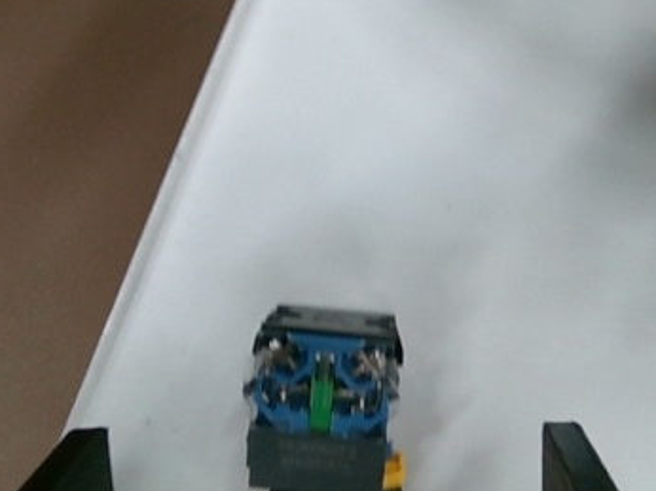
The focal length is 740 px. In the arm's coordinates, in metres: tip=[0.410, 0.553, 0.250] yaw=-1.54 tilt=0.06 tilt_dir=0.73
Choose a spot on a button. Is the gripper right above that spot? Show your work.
Button: at (319, 406)
Spot straight below the gripper: (336, 399)
Offset right in the image ≈ -0.004 m
Offset up in the image ≈ -0.001 m
Image right, in the arm's axes = (cos(yaw), sin(yaw)) = (cos(-1.54), sin(-1.54)) = (0.031, -1.000)
Image up, in the arm's axes = (-sin(yaw), cos(yaw)) = (1.000, 0.031)
Move = offset right × image right + offset up × image up = -0.004 × (0.031, -1.000) + (-0.001) × (1.000, 0.031) = (-0.001, 0.004) m
New position = tip + move = (0.410, 0.553) + (-0.001, 0.004) = (0.409, 0.557) m
Length of the move = √((-0.001)² + 0.004²) = 0.004 m
Lined up (within 0.02 m)? 0.004 < 0.02, so yes
